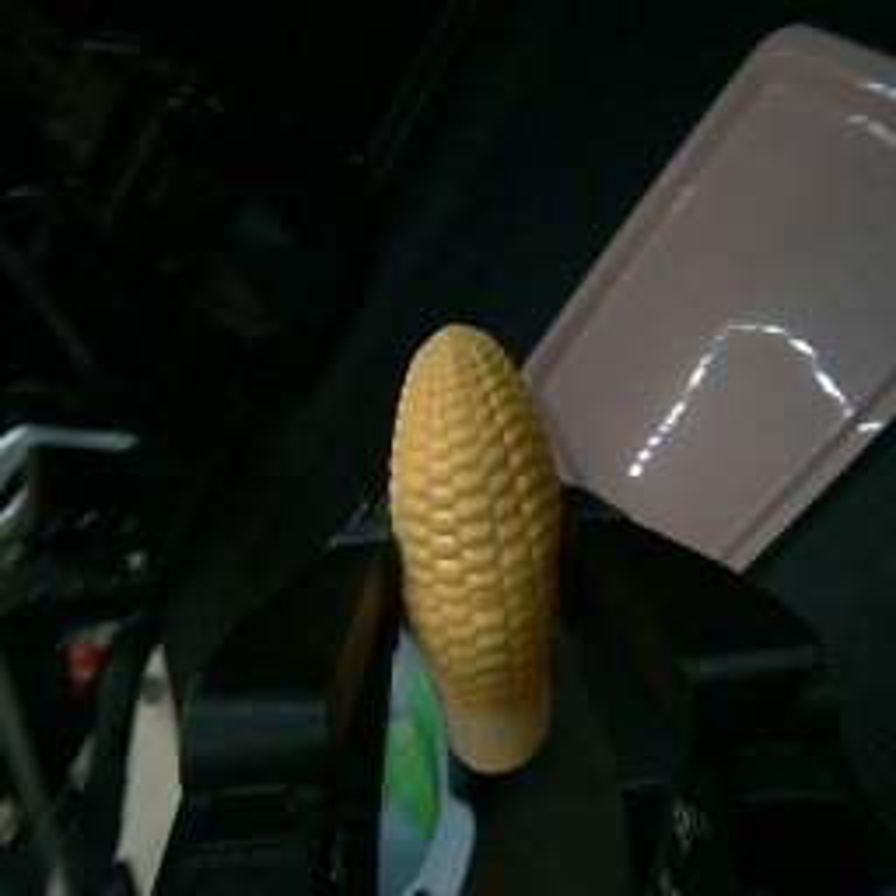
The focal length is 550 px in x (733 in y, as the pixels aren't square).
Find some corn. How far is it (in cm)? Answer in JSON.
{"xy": [474, 491], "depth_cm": 10.7}
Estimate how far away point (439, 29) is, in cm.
51.0
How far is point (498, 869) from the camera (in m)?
0.305
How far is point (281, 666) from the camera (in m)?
0.076
